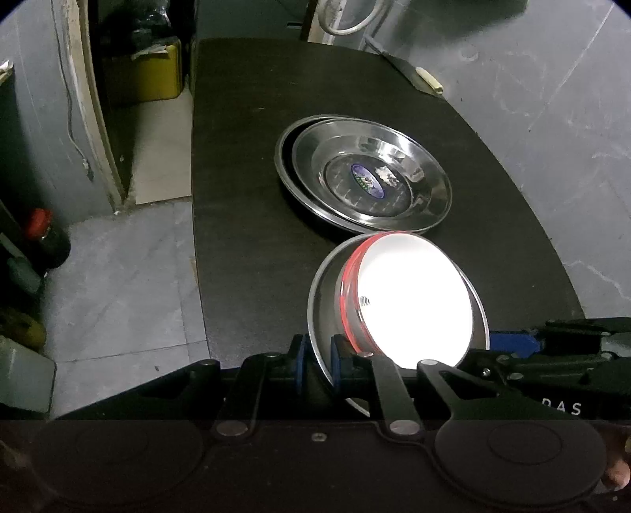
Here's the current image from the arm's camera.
**Question:** At what distance from the camera does the yellow box at [158, 75] appear?
**Answer:** About 118.4 cm.

**Question:** At what distance from the camera does the grey tiled floor at [130, 284] appear?
**Answer:** About 88.0 cm.

**Question:** At what distance from the camera does the point at [105, 106] appear?
**Answer:** About 69.6 cm.

**Question:** At what distance from the camera does the doorway at [158, 118] appear?
**Answer:** About 128.1 cm.

**Question:** At what distance from the camera does the point at [234, 457] appear?
**Answer:** About 4.8 cm.

**Question:** At what distance from the camera does the dark matte black table at [245, 158] appear?
**Answer:** About 26.9 cm.

